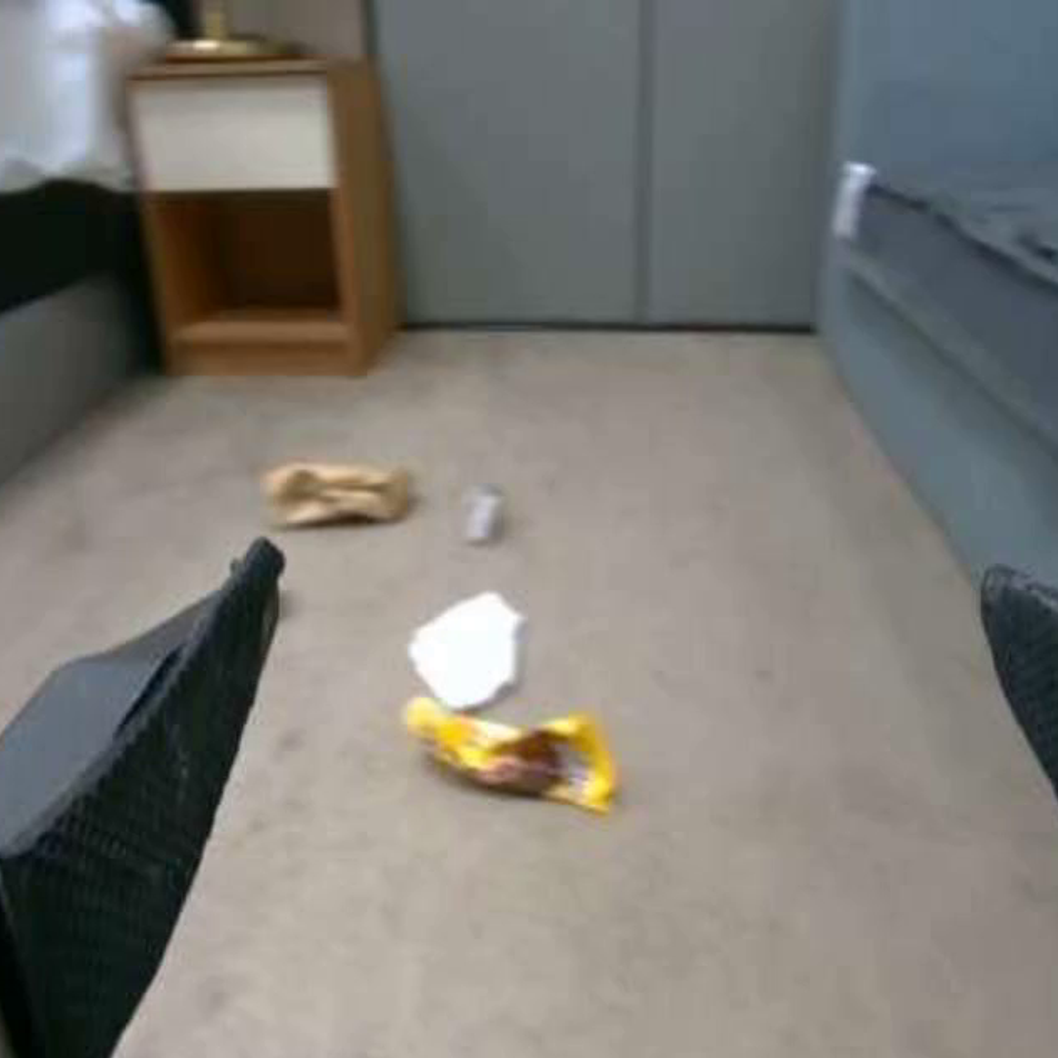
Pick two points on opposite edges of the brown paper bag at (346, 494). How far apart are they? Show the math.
True span ≈ 19.3 cm
Endpoints: (264, 494), (411, 494)
Span in the image = 411 - 264 = 147 px
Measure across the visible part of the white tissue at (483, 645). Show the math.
True span ≈ 13.4 cm
Endpoints: (424, 685), (525, 618)
Span in the image = √((525 - 424)² + (685 - 618)²) = 121 px
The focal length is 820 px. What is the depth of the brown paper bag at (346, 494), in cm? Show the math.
Distance = focal length · true span / span in the image = 820 · 19.3 / 147 = 107.7 cm
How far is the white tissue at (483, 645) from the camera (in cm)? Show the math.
Distance = focal length · true span / span in the image = 820 · 13.4 / 121 = 90.8 cm
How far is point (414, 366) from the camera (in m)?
1.617
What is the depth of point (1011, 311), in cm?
78.1
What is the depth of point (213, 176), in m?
1.442
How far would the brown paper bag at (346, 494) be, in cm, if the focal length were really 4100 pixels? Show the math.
Distance = focal length · true span / span in the image = 4100 · 19.3 / 147 = 538.3 cm
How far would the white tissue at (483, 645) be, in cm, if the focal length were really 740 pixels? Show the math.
Distance = focal length · true span / span in the image = 740 · 13.4 / 121 = 82.0 cm
